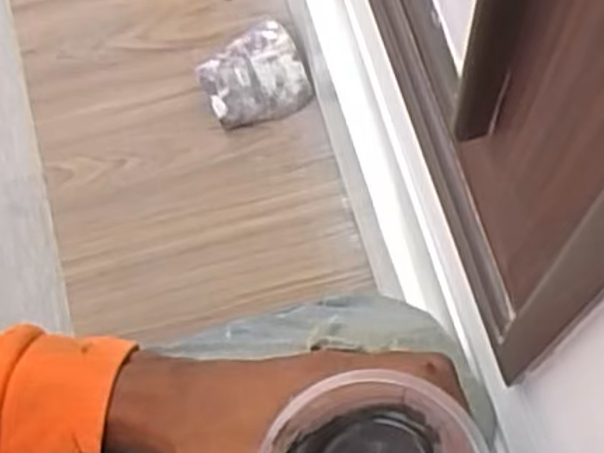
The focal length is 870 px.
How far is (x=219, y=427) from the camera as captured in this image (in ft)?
1.28

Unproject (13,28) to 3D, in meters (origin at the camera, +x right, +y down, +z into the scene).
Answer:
(-0.330, -0.227, 1.032)

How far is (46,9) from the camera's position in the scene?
103.8 cm

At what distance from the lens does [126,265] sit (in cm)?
90.6

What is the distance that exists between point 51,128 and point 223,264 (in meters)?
0.26

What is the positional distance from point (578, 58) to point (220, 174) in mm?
718

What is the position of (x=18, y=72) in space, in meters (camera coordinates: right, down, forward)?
(-0.316, -0.173, 1.007)

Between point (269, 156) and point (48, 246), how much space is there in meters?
0.25

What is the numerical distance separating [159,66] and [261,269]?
274 millimetres

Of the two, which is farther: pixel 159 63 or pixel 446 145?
pixel 159 63

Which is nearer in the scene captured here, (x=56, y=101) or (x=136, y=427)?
(x=136, y=427)

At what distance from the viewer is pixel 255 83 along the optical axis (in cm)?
93.1

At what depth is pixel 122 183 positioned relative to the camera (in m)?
0.95

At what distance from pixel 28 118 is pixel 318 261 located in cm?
36.6

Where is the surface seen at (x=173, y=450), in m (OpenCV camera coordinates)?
(-0.059, 0.104, 0.409)

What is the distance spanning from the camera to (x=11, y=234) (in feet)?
3.06

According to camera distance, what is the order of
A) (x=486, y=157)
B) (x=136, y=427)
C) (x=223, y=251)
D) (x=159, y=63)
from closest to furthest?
(x=486, y=157) < (x=136, y=427) < (x=223, y=251) < (x=159, y=63)

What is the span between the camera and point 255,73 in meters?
0.93

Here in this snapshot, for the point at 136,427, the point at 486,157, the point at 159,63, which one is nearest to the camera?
the point at 486,157

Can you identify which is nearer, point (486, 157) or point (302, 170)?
point (486, 157)

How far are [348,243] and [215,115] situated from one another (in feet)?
0.67

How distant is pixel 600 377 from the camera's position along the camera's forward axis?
290 mm

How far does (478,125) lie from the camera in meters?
0.36
